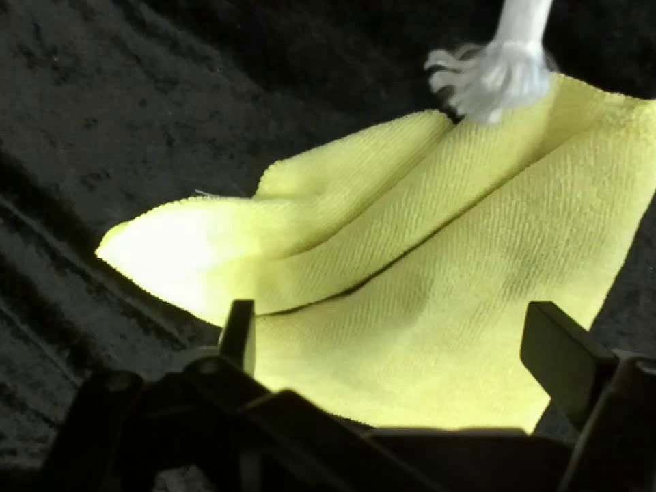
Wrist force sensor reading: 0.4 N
**Question:** Depth order question: does the surface at (609, 446) come after the yellow ribbed cloth @ (458, 260) going away from the camera?
**Answer:** No

**Question:** Please report the distance between the lens and the surface at (428, 206). Answer in a sentence.
**Answer:** From where the picture was taken, the surface at (428, 206) is about 7.3 inches away.

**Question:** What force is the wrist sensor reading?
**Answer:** The wrist force sensor reads 0.4 N.

**Question:** Camera-wise, the surface at (466, 62) or the surface at (136, 173), which is closer? Answer in a sentence.
**Answer:** Of the surface at (466, 62) and the surface at (136, 173), the shallower in depth is the surface at (466, 62).

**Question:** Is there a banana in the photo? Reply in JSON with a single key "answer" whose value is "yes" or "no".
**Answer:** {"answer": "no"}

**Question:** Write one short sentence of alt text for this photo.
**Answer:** A robot gripper is over a crumpled yellow cloth lying on a dark surface, with a frayed white cord end at the top.

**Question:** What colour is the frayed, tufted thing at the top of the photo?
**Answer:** White

**Question:** The surface at (234, 142) is how far from the camera? Answer in a sentence.
**Answer:** The scene depth at the surface at (234, 142) is 8.1 inches.

